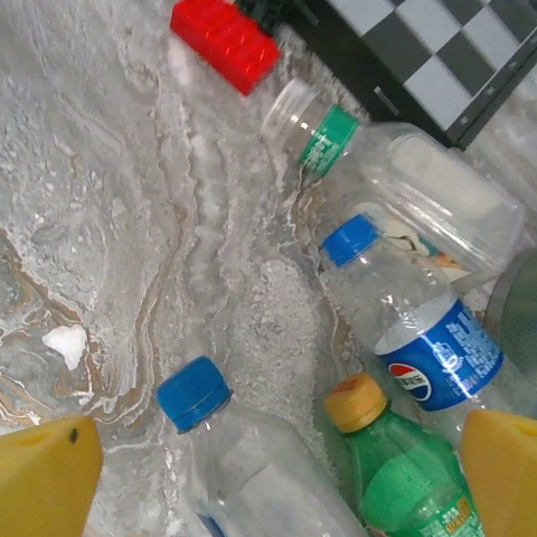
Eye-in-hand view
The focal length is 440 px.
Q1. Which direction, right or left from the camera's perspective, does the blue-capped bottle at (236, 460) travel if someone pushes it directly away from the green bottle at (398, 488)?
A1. left

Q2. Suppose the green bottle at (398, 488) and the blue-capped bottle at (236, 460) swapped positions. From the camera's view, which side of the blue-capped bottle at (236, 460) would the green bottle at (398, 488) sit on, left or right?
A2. left

